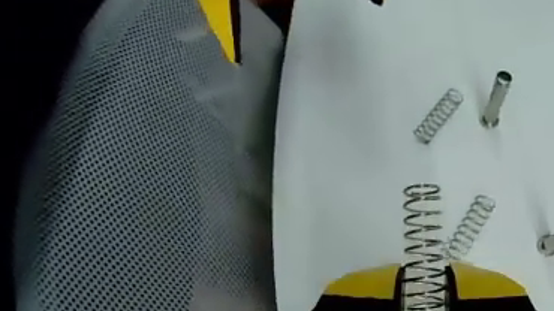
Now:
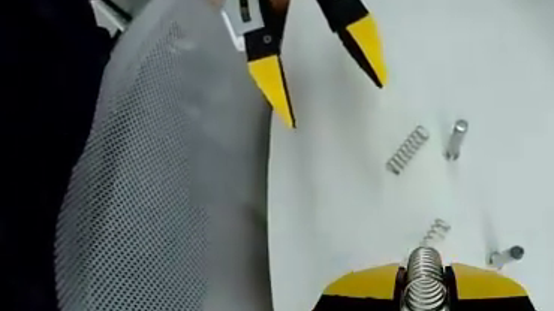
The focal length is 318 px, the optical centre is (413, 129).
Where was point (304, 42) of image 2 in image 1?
[313, 8]
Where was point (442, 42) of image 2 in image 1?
[467, 7]
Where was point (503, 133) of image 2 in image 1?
[544, 98]
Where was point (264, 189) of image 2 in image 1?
[270, 170]
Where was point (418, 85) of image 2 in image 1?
[445, 49]
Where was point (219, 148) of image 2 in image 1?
[218, 122]
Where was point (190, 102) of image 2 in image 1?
[186, 69]
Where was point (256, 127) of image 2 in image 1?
[262, 101]
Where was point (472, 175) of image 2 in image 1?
[514, 144]
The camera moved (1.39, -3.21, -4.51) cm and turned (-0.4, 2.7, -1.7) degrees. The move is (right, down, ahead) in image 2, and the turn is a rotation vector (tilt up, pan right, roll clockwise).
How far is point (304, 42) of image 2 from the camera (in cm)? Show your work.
Match in image 1: (313, 8)
Lens distortion: too large to triangulate
Depth by eye ≈ 38.6 cm
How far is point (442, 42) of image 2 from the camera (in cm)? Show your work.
Match in image 1: (467, 7)
Lens distortion: too large to triangulate
Depth by eye ≈ 39.3 cm
